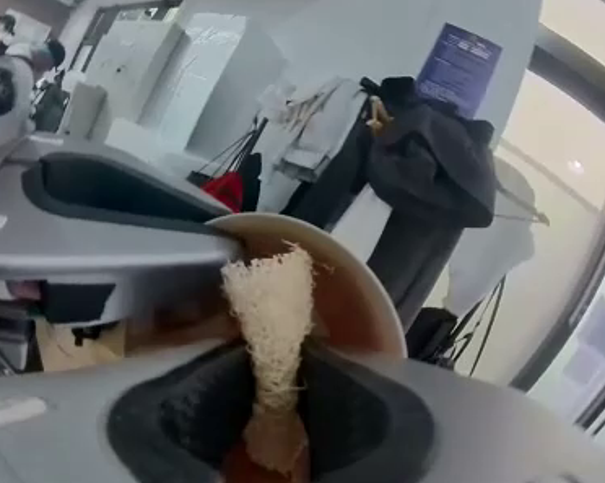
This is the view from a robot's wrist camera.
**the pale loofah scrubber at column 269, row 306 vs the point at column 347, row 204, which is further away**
the point at column 347, row 204

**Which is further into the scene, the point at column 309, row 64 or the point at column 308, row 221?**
the point at column 309, row 64

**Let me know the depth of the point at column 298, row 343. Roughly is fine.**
0.10m

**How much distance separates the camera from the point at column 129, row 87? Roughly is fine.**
0.95m

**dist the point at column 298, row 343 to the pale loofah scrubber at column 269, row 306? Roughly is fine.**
0.02m

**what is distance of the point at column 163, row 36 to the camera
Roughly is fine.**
0.87m

